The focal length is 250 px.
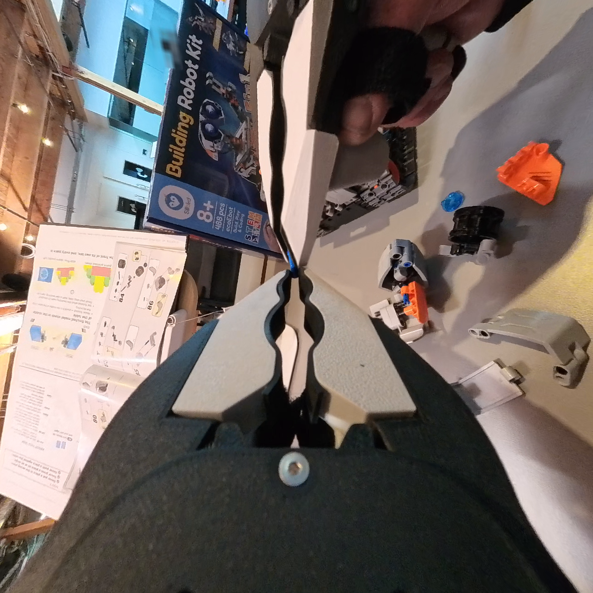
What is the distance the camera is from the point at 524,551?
0.139ft

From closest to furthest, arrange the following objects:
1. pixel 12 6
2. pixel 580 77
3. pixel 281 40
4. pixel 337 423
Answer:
pixel 337 423
pixel 281 40
pixel 580 77
pixel 12 6

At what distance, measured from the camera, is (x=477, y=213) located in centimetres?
17.1

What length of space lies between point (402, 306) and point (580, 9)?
225 millimetres

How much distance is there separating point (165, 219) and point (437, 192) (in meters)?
0.321

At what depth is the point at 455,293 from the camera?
0.202m

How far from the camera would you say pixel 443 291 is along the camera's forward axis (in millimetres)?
211

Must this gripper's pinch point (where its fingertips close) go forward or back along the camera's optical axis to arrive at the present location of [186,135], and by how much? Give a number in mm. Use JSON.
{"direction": "forward", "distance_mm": 189}

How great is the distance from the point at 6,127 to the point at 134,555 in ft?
19.949

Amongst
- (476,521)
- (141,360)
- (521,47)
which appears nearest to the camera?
(476,521)

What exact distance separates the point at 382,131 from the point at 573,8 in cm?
14.3

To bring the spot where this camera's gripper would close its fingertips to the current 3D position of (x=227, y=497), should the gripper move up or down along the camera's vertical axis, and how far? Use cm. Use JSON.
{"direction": "down", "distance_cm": 5.2}

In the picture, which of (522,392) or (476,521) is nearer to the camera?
(476,521)

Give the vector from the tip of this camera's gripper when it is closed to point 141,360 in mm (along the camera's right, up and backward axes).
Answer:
(-206, -100, -179)

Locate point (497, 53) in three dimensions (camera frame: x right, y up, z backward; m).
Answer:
(0.162, 0.196, -0.201)

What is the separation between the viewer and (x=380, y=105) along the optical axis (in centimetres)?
10.5

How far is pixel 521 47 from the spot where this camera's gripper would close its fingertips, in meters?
0.244

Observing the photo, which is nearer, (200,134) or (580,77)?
(580,77)

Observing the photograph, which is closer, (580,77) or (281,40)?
(281,40)

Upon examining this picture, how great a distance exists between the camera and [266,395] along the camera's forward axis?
0.069m

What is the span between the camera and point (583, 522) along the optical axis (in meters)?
0.131

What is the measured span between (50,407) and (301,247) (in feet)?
1.619

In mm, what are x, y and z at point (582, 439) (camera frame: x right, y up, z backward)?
(156, -78, -136)

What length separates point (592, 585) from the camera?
0.413ft

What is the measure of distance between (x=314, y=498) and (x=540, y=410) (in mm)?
182

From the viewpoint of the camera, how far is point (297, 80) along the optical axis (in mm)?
102

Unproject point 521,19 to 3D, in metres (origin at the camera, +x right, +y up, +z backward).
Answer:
(0.172, 0.212, -0.190)
